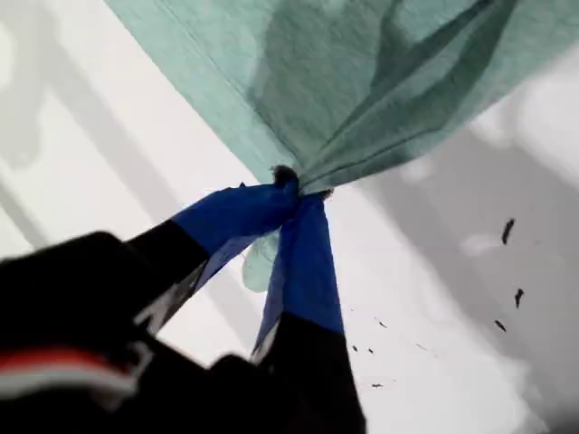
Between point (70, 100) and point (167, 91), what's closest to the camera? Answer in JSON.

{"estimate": "point (167, 91)"}

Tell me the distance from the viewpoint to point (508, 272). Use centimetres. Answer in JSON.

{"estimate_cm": 19.0}

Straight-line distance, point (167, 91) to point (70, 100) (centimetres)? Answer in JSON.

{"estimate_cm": 7.4}

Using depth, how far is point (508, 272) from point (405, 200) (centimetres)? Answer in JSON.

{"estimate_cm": 5.3}

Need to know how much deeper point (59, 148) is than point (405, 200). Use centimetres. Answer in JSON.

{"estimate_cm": 9.0}

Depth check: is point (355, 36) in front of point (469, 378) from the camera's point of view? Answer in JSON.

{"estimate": true}

